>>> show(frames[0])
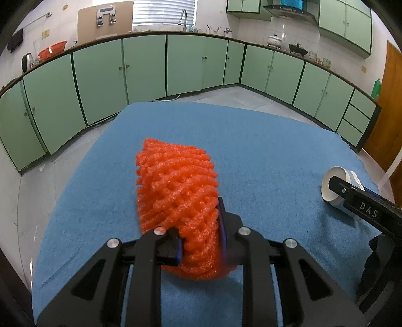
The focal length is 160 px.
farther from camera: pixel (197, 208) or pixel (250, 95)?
I'd go with pixel (250, 95).
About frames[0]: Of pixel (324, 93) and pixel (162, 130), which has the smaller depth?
Pretty sure it's pixel (162, 130).
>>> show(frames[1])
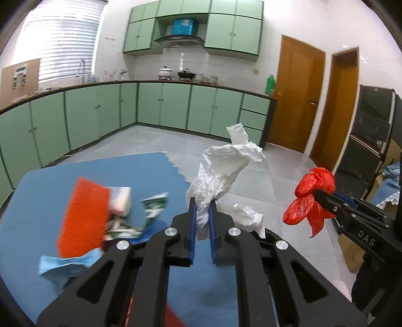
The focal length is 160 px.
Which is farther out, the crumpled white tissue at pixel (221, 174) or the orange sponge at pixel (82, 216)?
The orange sponge is the farther one.
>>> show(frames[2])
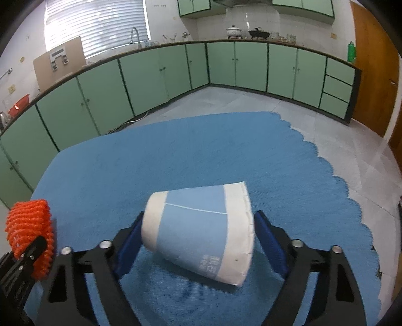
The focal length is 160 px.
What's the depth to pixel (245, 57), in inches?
62.2 in or so.
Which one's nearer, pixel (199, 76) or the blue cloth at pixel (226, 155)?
I'd say the blue cloth at pixel (226, 155).
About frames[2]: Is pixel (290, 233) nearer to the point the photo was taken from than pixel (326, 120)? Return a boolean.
True
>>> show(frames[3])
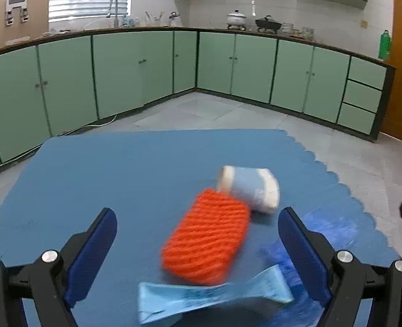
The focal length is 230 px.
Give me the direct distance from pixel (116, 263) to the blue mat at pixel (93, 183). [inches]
Around 6.1 in, point to point.
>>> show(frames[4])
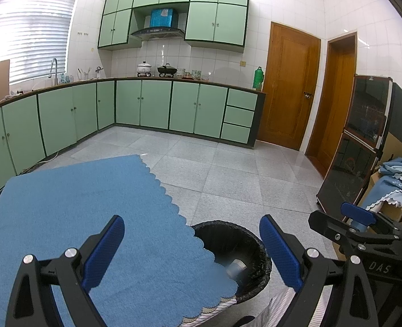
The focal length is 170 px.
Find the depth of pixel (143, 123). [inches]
The depth is 96.7 in.
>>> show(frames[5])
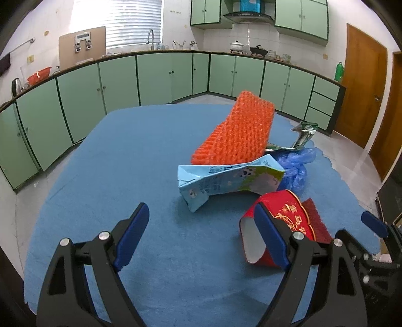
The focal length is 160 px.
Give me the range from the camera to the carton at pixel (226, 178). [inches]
6.6 in, roughly.
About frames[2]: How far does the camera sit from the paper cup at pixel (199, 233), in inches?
The camera is 3.5 in from the paper cup at pixel (199, 233).
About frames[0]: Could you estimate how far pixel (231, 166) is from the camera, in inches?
The depth is 7.8 in.
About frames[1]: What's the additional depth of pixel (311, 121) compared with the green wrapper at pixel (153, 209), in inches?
I'd say 80.4 in.
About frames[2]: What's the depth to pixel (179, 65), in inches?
Looks like 63.3 in.
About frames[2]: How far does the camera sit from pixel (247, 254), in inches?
3.2 in or so.
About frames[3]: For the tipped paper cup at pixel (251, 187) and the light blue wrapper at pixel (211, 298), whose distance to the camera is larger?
Looks like the tipped paper cup.
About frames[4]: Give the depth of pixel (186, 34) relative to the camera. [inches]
About 74.4 in.
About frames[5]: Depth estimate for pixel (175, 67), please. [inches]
67.9 in from the camera.
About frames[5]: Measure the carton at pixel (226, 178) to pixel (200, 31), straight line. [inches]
Straight line: 135.8 in.
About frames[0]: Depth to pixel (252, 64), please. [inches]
Close to 74.9 in.
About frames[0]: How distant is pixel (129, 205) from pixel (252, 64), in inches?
Close to 98.5 in.
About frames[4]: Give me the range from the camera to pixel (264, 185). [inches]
Its depth is about 60.9 in.
